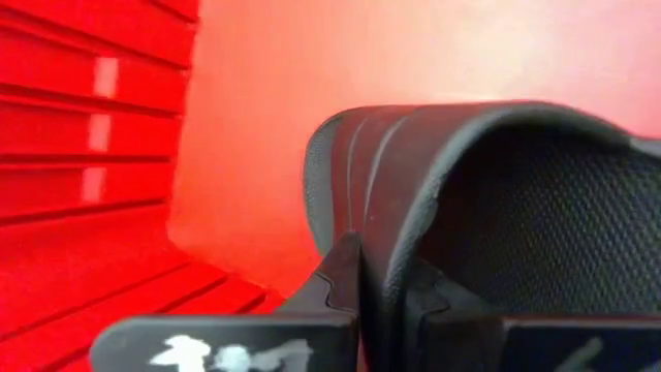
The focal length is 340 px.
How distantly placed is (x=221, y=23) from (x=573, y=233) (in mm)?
225

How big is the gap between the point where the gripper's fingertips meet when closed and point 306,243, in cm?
11.1

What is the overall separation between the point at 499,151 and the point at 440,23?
0.335 feet

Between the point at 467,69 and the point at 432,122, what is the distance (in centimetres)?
11.4

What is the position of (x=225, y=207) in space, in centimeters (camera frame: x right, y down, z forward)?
(-7.5, 1.3, 23.5)

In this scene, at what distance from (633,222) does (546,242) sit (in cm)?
2.3

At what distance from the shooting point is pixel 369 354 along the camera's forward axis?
0.08 m

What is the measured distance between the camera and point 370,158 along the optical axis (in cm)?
10.8

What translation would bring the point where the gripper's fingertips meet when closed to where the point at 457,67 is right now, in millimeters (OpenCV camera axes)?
(56, -84, 69)

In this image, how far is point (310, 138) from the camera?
20.9 cm

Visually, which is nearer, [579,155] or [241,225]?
[579,155]

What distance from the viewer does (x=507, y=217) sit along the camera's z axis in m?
0.12

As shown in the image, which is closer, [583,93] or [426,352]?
[426,352]

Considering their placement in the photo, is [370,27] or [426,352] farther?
[370,27]

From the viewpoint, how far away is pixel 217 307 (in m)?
0.20

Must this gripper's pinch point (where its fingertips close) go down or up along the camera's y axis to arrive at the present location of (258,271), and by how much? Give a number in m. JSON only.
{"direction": "down", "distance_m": 0.038}

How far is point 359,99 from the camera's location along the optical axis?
0.20 meters

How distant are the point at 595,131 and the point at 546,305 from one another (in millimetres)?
58

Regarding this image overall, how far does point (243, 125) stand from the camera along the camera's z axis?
0.22 metres

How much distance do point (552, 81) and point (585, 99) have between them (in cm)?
1.7

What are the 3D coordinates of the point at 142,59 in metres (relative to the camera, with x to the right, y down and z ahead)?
(-0.117, -0.080, 0.205)

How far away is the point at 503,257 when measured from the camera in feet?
0.39

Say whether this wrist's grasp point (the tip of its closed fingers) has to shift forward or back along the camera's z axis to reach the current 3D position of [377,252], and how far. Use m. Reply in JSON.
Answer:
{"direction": "back", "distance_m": 0.028}

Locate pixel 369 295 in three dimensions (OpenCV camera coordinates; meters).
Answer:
(0.009, 0.026, 0.081)

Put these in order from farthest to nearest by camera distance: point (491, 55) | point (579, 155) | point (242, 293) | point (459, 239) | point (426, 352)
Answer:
point (242, 293) > point (491, 55) > point (459, 239) > point (579, 155) > point (426, 352)

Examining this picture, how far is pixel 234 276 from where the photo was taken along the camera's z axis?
9.27 inches

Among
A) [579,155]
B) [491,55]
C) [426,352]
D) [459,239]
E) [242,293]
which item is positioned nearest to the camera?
[426,352]
